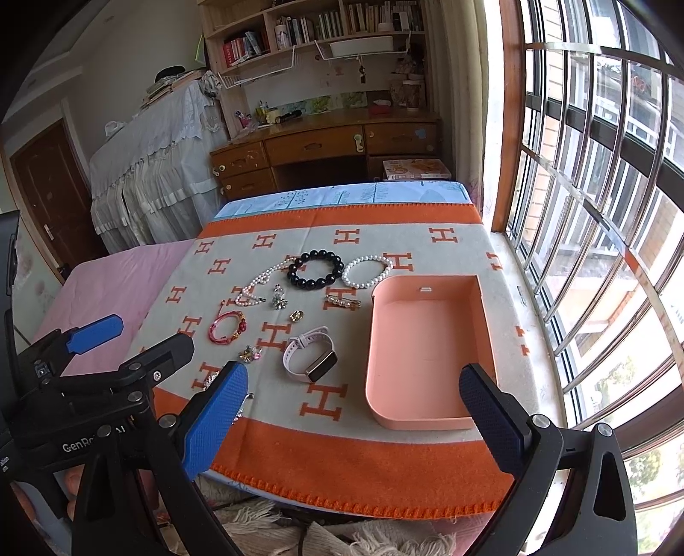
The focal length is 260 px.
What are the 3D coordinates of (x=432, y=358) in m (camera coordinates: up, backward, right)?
(-0.077, -0.295, 0.094)

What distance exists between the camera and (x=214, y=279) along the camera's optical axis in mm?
453

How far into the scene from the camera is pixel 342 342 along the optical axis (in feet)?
1.081

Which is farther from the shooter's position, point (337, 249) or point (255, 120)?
point (255, 120)

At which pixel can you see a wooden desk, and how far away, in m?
(325, 145), 1.088 m

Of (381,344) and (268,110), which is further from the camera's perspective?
(268,110)

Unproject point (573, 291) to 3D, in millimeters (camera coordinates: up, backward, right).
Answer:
(6, -551, 624)

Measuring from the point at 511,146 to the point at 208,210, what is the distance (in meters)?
1.528

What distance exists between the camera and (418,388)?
0.272 m

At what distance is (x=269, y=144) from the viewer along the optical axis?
109.4cm

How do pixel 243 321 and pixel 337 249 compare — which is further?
pixel 337 249

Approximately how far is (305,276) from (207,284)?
0.202 metres

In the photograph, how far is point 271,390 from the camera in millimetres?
294

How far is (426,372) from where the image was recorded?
28.4 cm

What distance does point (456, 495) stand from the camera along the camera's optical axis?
0.184 m

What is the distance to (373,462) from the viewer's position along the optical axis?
225mm

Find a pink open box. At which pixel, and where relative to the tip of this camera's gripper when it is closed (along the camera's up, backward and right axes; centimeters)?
(429,351), offset (-3.4, -17.2, 9.1)

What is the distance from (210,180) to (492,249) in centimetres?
146.9

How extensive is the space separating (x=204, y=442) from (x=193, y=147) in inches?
62.48
